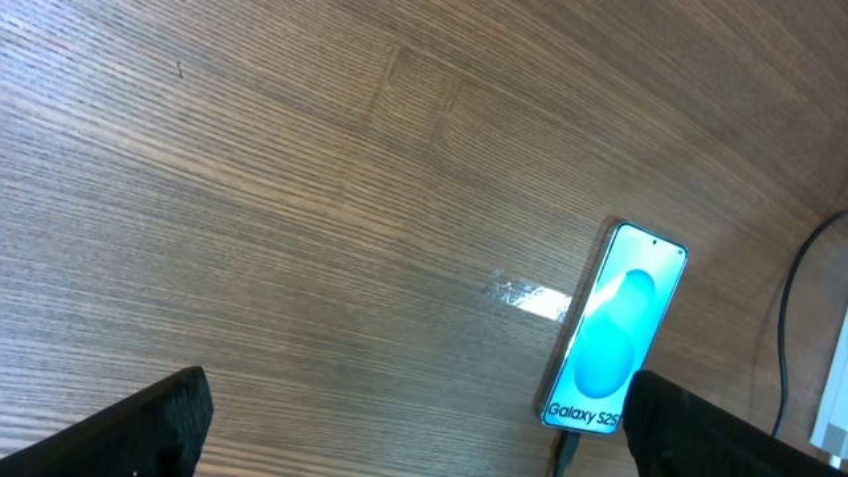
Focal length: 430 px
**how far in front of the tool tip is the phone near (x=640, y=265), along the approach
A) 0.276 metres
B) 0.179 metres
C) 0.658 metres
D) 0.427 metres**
B

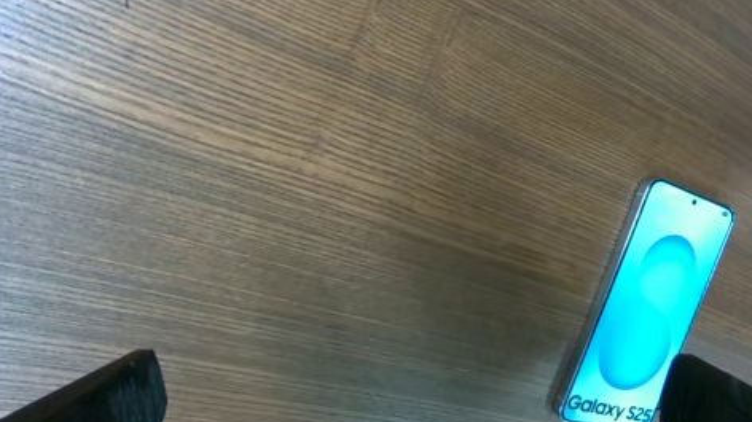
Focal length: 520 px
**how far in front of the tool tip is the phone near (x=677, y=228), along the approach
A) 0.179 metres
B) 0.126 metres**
A

